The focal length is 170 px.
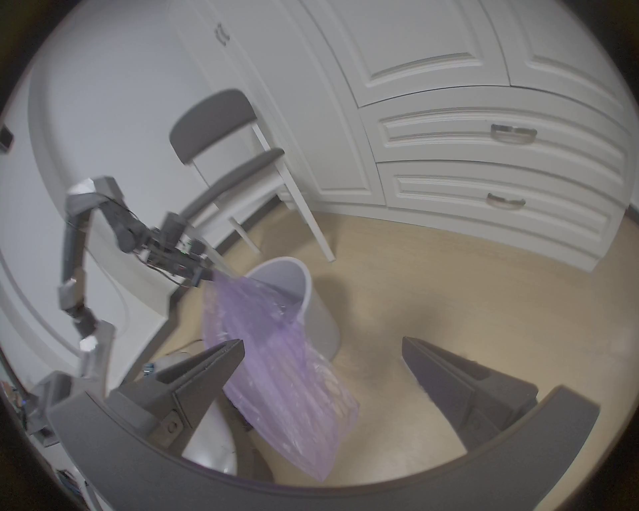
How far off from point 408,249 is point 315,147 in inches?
20.88

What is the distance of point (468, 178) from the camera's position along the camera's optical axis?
349 millimetres

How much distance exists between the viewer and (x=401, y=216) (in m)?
0.631

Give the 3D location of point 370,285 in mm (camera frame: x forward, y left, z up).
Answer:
(524, -162, -92)

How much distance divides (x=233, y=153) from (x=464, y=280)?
143.9 cm

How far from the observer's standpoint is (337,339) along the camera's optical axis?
1.378ft

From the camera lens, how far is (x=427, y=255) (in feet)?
1.654

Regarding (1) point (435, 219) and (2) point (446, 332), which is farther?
(1) point (435, 219)

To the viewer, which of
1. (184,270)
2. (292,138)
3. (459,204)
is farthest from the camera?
(292,138)

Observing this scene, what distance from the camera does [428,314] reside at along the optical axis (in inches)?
15.21

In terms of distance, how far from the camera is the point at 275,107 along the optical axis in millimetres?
564

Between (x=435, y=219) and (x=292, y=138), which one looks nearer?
(x=435, y=219)

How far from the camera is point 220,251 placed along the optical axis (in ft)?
3.842

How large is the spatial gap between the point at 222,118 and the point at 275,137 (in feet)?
0.846

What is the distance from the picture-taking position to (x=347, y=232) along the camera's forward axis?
767mm

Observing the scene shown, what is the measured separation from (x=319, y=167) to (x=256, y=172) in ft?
1.253

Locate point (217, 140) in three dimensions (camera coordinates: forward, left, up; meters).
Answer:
(0.598, 0.442, 0.502)

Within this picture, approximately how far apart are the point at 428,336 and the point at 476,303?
0.513 feet

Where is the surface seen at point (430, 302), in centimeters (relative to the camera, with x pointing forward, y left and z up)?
(40.3, -29.7, -12.4)

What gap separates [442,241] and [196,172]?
3.413 feet

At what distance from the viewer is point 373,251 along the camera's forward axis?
61.9cm

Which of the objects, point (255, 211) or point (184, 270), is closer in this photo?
point (184, 270)

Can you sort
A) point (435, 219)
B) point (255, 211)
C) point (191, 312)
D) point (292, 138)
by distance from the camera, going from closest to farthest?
point (435, 219)
point (292, 138)
point (191, 312)
point (255, 211)
